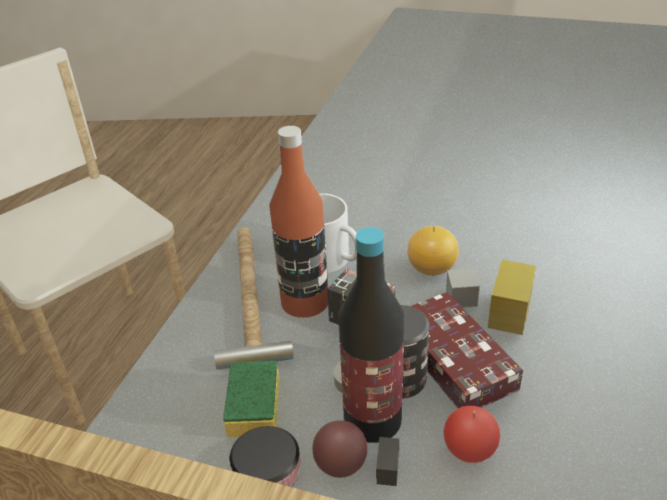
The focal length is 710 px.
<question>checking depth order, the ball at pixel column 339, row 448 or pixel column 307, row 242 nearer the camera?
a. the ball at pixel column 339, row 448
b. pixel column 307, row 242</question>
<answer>a.</answer>
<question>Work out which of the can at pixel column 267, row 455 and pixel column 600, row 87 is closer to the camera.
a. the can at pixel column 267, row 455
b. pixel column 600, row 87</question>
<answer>a.</answer>
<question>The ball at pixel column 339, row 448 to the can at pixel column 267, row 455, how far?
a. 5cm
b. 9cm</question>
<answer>b.</answer>
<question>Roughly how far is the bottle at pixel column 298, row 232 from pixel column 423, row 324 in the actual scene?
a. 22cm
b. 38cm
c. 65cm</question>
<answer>a.</answer>
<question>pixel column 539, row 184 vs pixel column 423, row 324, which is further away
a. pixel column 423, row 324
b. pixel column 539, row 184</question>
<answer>b.</answer>
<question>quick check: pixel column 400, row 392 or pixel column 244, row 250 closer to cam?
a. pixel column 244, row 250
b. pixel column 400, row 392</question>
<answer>b.</answer>
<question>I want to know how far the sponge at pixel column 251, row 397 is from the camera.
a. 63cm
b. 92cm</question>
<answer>b.</answer>
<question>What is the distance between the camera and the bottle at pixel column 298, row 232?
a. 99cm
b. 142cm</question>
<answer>a.</answer>
